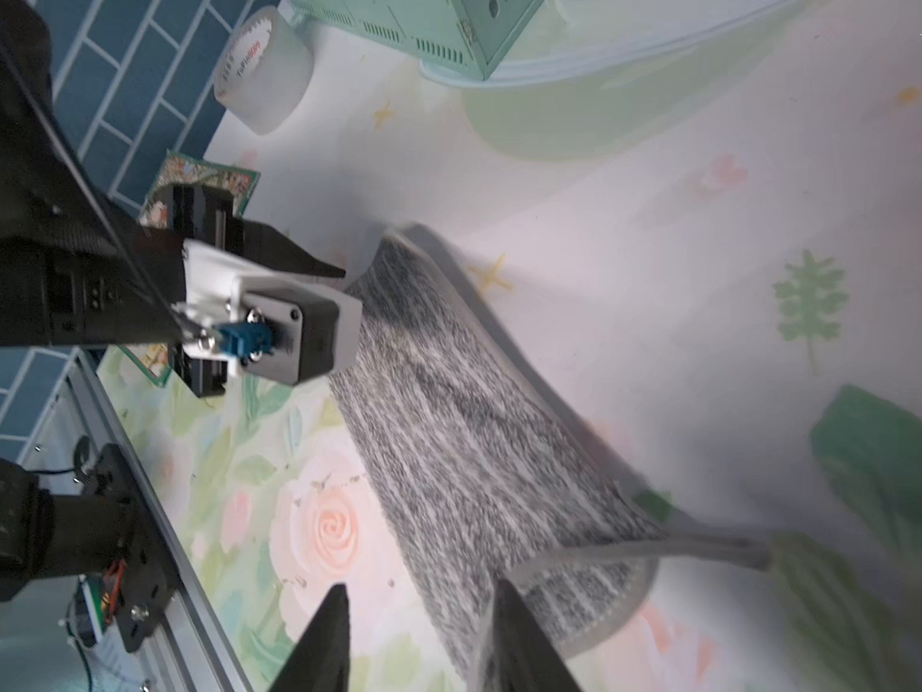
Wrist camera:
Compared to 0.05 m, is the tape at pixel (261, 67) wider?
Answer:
Yes.
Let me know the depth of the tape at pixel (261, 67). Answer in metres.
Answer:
Roughly 0.369 m.
